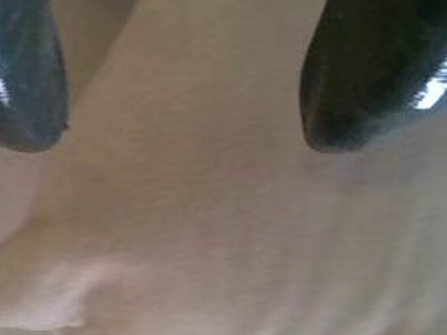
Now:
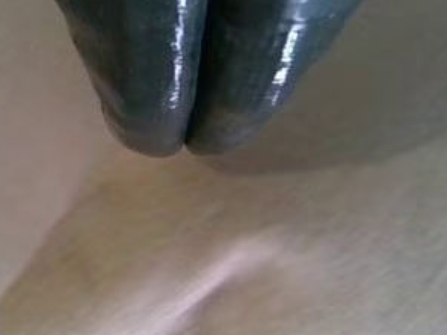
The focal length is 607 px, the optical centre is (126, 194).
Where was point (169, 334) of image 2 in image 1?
[70, 317]
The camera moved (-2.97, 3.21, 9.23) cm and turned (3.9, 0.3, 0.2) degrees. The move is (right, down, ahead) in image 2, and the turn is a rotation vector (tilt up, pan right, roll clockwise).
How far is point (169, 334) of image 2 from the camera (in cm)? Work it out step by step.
Match in image 1: (70, 317)
Lens distortion: small
With the camera's turn undone = (70, 317) rotated by (-3.9, -0.3, -0.2) degrees = (66, 361)
Shift in x = 66 − 169 = -103 px
Pixels from centre = 66 − 126 = -60 px
Depth = (focal length × move right − pixels from centre × move ahead) ÷ shift = (607 × (-2.97) − (-60) × 9.23) ÷ (-103) = (-1802.79 − (-553.8)) ÷ (-103) = -1248.99 ÷ (-103) = 12.1 cm
